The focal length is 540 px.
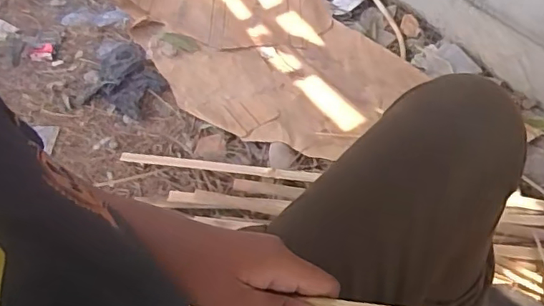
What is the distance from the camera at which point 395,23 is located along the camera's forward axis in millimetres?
1435

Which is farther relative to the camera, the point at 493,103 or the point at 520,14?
the point at 520,14

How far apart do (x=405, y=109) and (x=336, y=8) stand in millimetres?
1042

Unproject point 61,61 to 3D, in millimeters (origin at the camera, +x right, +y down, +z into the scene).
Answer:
(-537, -235, 1376)

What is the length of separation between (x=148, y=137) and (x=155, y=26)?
0.42 m

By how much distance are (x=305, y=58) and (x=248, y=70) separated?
0.16m

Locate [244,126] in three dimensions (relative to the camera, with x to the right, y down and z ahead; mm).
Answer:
(-62, -61, 1215)

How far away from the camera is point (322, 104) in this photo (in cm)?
123.2

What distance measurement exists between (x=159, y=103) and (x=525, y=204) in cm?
80.9

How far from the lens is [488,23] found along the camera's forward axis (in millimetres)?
1234

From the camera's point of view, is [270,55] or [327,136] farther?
[270,55]

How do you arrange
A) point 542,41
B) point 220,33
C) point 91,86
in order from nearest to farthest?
point 542,41
point 91,86
point 220,33

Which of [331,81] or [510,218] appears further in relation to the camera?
[331,81]

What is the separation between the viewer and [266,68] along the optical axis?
1.36 m

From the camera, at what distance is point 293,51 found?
139.7 cm

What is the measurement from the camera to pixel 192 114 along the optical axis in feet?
4.08

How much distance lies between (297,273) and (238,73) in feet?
3.29

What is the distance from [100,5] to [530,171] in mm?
1218

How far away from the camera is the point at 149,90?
129.0 cm

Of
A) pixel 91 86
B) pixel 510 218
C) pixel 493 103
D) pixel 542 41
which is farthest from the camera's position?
pixel 91 86

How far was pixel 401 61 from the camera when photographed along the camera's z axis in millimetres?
1331

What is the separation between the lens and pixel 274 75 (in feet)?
4.37

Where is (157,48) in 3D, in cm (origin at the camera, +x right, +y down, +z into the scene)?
(-30.1, -27.6, 141.6)
